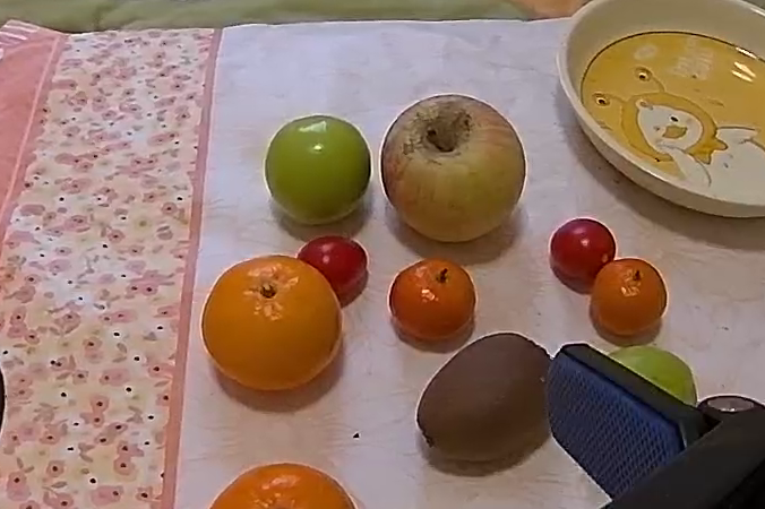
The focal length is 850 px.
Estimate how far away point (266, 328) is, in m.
0.356
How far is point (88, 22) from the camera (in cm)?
93.6
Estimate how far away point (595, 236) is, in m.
0.395
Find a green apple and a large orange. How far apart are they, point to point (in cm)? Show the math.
Green apple: pixel (317, 163), depth ~ 42.3 cm
Large orange: pixel (273, 311), depth ~ 35.8 cm
Offset in the image plane ~ 6.7 cm
Depth offset = 42.3 - 35.8 = 6.5 cm
Distance = sqrt(offset in the image plane**2 + depth offset**2) = sqrt(6.7**2 + 6.5**2) = 9.3 cm
